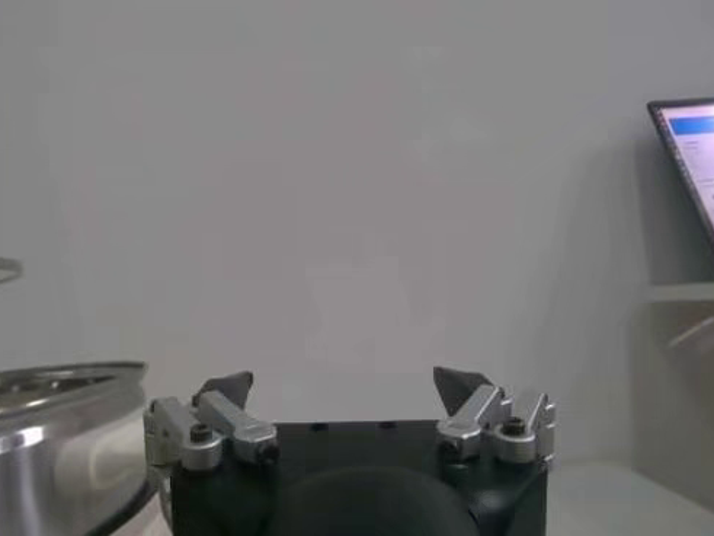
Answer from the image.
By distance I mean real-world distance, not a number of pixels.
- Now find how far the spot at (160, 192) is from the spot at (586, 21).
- Roughly 61.3 centimetres.
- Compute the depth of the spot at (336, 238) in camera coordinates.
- Roughly 60.6 centimetres.
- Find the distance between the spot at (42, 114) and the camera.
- Roughly 58.4 centimetres.
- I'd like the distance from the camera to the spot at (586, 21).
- Roughly 66.7 centimetres.
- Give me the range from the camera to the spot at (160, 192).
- Roughly 59.5 centimetres.
